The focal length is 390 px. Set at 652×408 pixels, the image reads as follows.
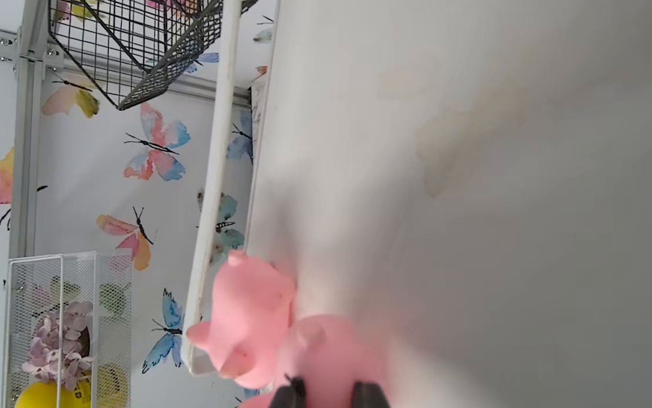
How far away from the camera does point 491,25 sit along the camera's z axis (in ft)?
0.293

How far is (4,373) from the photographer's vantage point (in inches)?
21.51

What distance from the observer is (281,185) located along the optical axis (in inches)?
6.10

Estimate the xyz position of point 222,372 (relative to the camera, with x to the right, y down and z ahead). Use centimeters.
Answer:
(-3.7, 5.6, 14.0)

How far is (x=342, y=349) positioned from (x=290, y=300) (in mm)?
45

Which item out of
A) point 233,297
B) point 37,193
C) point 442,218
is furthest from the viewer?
point 37,193

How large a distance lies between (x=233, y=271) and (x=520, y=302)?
9.2 cm

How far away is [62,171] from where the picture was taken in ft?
2.169

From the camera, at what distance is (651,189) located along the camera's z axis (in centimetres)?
6.9

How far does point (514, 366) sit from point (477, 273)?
20mm

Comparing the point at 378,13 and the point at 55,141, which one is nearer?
the point at 378,13

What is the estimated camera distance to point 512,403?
0.292 feet

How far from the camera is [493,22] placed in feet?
0.292

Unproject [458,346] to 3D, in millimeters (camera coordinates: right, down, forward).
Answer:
(33, 33, 99)

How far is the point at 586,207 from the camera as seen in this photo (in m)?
0.077

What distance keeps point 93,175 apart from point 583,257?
0.775 m

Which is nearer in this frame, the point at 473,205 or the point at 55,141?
the point at 473,205

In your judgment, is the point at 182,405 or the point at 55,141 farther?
the point at 182,405

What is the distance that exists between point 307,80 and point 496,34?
2.79 inches

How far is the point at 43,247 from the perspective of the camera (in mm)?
637

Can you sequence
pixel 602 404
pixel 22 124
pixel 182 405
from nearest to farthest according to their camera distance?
pixel 602 404 < pixel 22 124 < pixel 182 405

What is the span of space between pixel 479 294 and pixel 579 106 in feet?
0.142

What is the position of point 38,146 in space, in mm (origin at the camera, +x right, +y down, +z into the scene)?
(-458, -87, 608)
